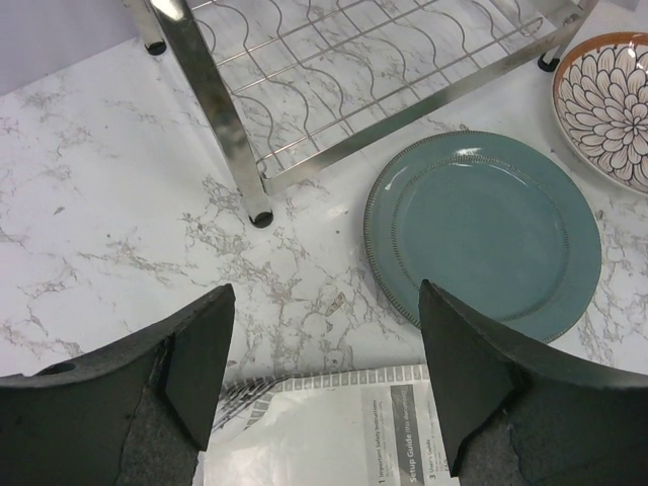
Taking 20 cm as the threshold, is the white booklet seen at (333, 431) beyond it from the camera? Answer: Yes
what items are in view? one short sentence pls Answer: A metal wire rack, a grey-green plate, a flower-patterned plate or bowl, a white setup guide and two dark gripper fingers.
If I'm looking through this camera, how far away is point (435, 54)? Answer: 46.6 cm
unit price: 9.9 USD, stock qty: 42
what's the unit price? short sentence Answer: The unit price is 9.9 USD.
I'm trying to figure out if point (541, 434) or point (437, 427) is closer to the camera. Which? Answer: Point (541, 434)
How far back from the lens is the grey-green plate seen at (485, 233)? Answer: 39.1 cm
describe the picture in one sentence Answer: A dark two-fingered gripper is over a white marbled surface with dishes, a metal wire rack and a printed guide on it.
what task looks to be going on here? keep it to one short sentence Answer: Possibly picking up dishes to put in the metal rack, though the gripper isn't holding anything visible yet.
